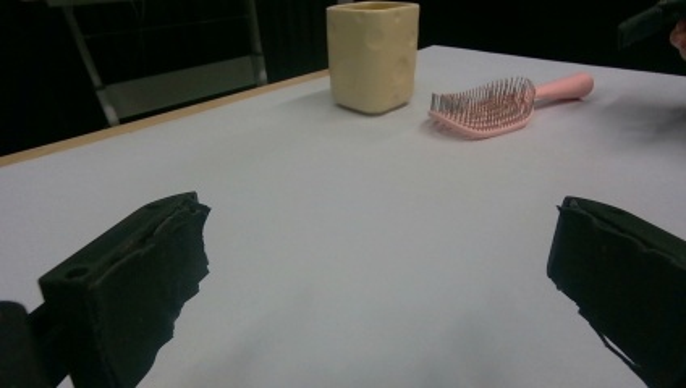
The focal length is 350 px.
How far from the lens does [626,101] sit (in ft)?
1.379

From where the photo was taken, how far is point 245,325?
0.176 metres

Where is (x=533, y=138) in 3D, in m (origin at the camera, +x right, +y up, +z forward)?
(0.187, 0.055, 0.345)

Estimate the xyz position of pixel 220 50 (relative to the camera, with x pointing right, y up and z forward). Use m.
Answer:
(-0.598, 0.702, 1.709)

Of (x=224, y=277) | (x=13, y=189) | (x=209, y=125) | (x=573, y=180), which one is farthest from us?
(x=209, y=125)

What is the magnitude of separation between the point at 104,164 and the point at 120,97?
148.1 centimetres

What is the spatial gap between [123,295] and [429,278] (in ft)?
0.539

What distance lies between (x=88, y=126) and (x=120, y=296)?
6.096ft

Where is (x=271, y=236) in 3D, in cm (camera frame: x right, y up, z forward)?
(-4.8, -2.8, 23.5)

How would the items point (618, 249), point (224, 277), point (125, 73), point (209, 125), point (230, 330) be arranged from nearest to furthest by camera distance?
point (618, 249), point (230, 330), point (224, 277), point (209, 125), point (125, 73)

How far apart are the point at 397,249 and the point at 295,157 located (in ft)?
0.500

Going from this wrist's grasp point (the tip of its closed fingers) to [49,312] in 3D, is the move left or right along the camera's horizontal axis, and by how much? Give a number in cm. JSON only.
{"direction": "left", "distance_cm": 5.8}

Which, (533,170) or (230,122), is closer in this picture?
(533,170)

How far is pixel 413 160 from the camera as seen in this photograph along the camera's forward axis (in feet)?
1.039

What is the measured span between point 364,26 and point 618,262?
34.5 cm

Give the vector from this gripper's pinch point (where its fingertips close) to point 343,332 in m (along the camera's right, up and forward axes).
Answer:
(-0.009, -0.060, 0.058)

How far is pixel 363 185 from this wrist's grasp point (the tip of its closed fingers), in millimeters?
172

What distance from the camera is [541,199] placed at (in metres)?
0.258

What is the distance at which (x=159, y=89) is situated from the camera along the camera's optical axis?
1.621 m

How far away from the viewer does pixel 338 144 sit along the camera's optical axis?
13.83 inches

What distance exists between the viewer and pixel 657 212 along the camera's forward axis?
241 millimetres

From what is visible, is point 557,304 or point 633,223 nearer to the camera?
point 633,223

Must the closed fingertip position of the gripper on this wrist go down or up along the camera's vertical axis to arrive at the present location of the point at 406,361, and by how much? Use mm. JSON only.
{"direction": "down", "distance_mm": 68}

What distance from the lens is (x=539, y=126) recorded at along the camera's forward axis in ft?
1.210

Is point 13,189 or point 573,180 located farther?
point 13,189

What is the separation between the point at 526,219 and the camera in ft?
0.785

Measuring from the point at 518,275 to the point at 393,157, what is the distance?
0.157 m
